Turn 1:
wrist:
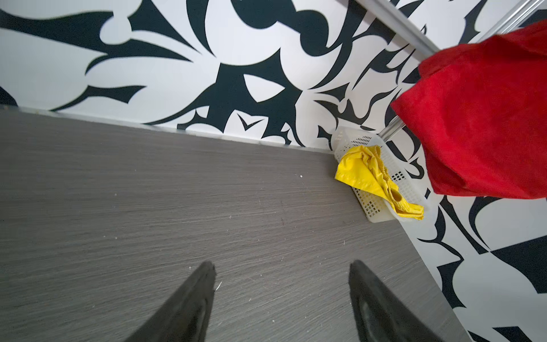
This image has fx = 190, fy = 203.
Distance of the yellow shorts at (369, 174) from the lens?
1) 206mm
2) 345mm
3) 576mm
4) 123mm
3
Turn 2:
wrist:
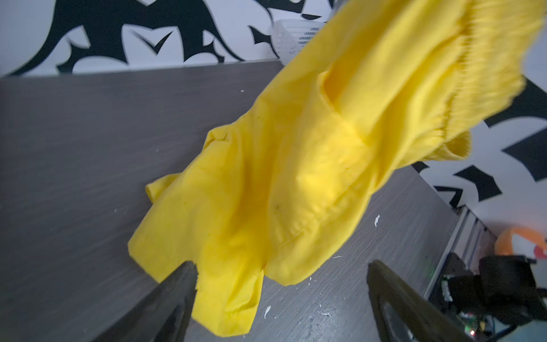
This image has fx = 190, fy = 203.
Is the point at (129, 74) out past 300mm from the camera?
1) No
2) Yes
2
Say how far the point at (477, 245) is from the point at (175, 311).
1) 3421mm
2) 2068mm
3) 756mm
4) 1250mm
3
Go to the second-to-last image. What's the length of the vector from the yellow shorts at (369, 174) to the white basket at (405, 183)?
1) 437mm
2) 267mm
2
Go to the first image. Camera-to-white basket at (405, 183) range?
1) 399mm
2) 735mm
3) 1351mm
2
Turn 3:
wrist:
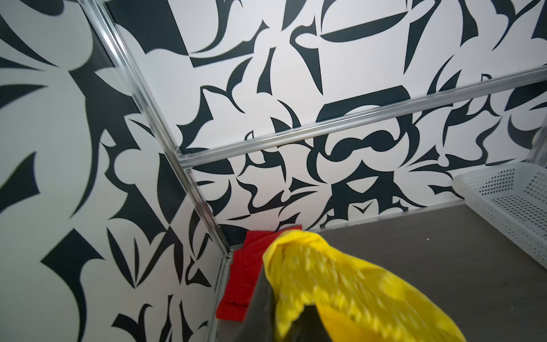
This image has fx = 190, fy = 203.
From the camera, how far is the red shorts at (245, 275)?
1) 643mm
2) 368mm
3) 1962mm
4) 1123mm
1
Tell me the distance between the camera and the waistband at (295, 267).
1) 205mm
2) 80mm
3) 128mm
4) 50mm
2
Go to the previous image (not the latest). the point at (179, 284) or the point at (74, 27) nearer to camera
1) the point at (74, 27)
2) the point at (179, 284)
2
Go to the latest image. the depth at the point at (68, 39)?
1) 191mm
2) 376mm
2
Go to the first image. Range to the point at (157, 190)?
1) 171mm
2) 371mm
2
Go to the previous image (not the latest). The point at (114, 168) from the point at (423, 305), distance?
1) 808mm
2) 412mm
2
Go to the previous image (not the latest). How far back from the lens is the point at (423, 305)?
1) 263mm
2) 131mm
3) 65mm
3
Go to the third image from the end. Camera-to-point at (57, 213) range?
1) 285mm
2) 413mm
1
